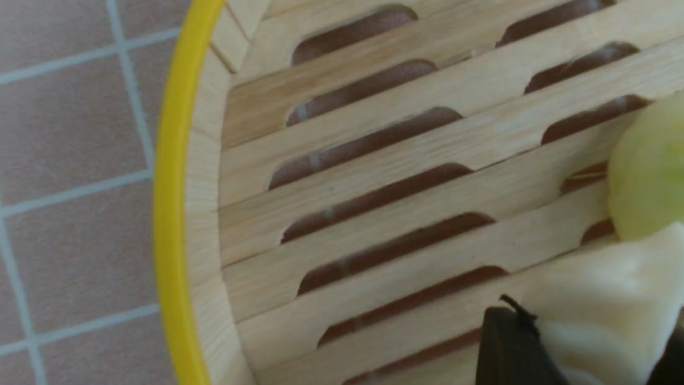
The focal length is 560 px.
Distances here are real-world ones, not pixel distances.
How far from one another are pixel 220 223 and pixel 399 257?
0.164ft

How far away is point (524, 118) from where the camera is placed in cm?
15.5

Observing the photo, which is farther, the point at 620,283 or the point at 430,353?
the point at 430,353

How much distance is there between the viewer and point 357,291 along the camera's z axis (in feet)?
0.500

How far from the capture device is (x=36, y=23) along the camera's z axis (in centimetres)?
17.5

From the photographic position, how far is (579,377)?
10.4 centimetres

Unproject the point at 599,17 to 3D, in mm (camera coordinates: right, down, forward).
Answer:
(72, -49, 158)

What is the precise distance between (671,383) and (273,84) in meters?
0.115

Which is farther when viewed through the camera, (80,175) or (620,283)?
(80,175)

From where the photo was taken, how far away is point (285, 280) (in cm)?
15.2

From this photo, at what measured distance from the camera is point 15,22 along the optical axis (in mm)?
175

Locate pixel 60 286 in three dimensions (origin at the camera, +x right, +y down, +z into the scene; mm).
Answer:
(-85, 28, 169)

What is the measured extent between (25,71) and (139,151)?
0.139ft

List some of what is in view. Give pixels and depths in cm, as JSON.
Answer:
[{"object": "slatted floor", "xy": [384, 185], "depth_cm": 15.4}, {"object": "cream dumpling", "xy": [613, 308], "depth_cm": 10.5}]

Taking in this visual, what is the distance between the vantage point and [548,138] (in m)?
0.155

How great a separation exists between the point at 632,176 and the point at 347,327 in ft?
0.279

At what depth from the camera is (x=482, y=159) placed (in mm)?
154
